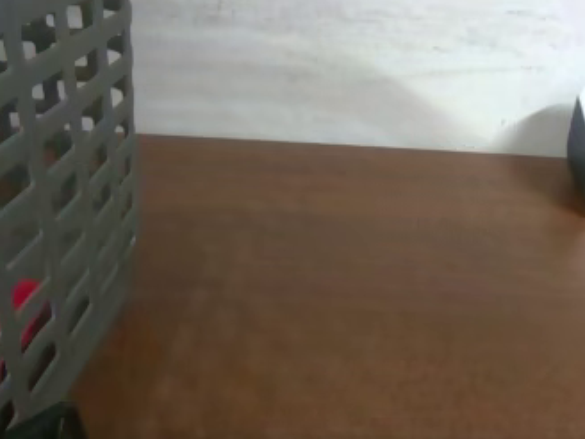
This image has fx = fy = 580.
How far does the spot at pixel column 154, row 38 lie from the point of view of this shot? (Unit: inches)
23.8 inches
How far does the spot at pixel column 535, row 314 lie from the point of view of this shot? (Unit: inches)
14.8 inches
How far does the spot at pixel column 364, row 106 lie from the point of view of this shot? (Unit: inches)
24.0 inches
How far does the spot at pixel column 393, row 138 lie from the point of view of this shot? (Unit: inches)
24.5 inches
